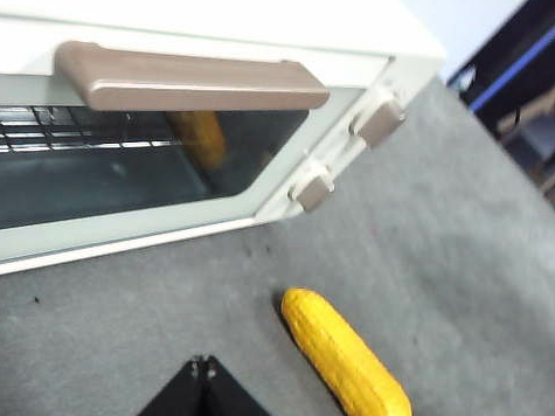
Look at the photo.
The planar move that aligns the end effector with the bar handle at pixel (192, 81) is 0.5 cm left and 6.6 cm up.
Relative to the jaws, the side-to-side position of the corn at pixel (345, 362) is 10.7 cm right.
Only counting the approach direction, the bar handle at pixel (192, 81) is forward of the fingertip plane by 12.1 cm.
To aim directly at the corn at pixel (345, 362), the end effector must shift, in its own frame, down.
